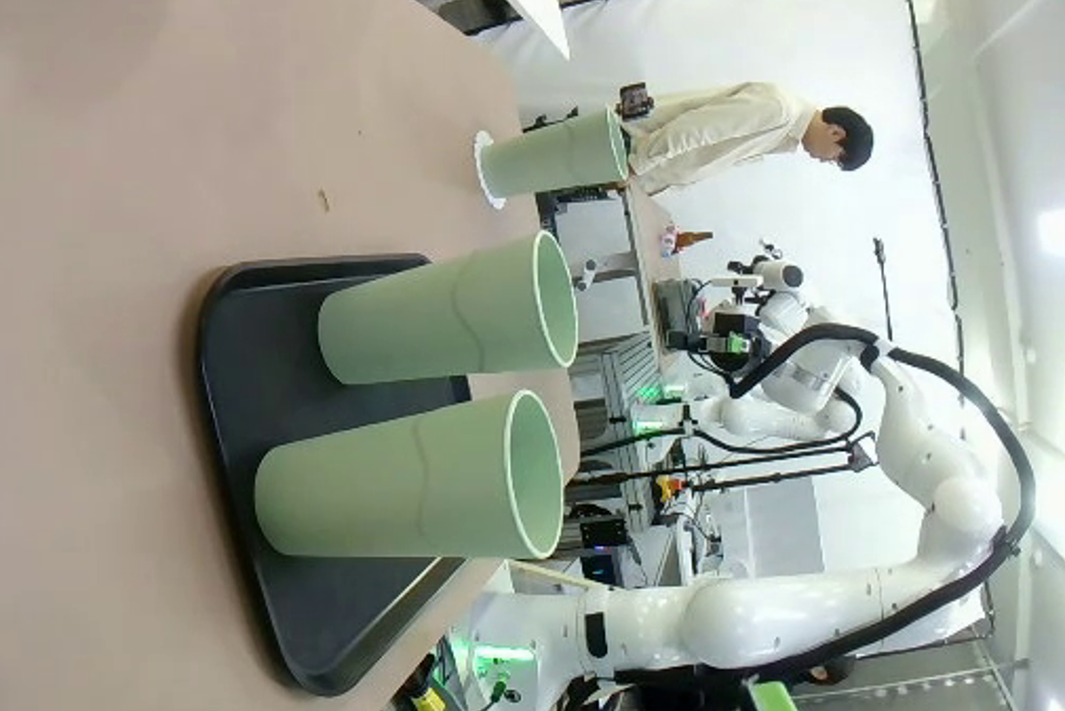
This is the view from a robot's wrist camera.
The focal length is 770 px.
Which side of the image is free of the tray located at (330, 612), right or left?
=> Right.
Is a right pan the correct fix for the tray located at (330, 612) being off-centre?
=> No.
